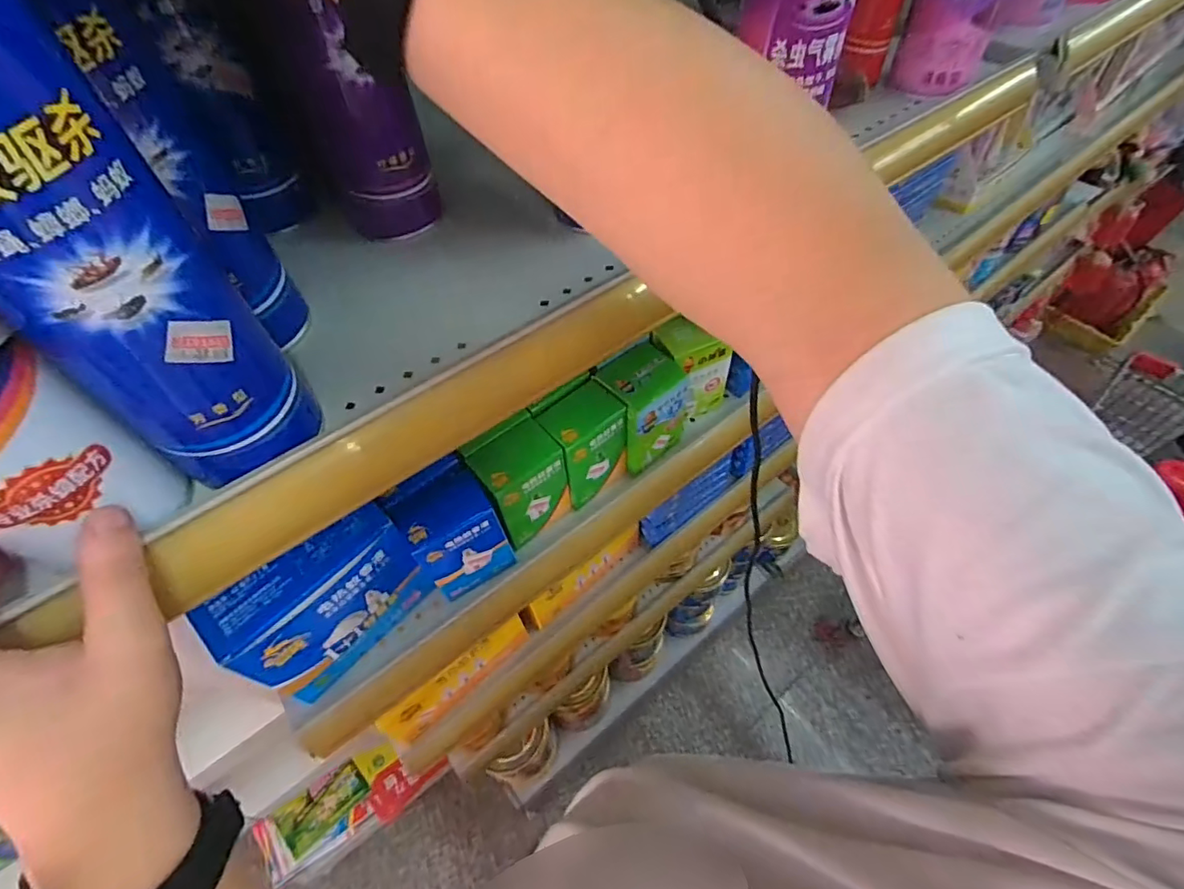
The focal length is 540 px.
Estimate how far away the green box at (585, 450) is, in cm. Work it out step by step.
Edges: (556, 393), (599, 493)
Real span ≈ 10.0 cm
Apparent span = √((599 - 556)² + (493 - 393)²) = 109 px
Distance from the camera = focal length × real span / apparent span = 540 × 10.0 / 109 = 49.5 cm
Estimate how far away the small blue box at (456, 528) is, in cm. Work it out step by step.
Edges: (417, 473), (485, 582)
Real span ≈ 10.7 cm
Apparent span = √((485 - 417)² + (582 - 473)²) = 128 px
Distance from the camera = focal length × real span / apparent span = 540 × 10.7 / 128 = 45.1 cm
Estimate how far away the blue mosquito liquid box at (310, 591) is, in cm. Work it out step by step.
Edges: (216, 664), (409, 544)
Real span ≈ 17.3 cm
Apparent span = √((409 - 216)² + (664 - 544)²) = 227 px
Distance from the camera = focal length × real span / apparent span = 540 × 17.3 / 227 = 41.2 cm
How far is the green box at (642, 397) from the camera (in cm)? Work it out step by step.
Edges: (629, 348), (667, 452)
Real span ≈ 10.4 cm
Apparent span = √((667 - 629)² + (452 - 348)²) = 111 px
Distance from the camera = focal length × real span / apparent span = 540 × 10.4 / 111 = 50.6 cm
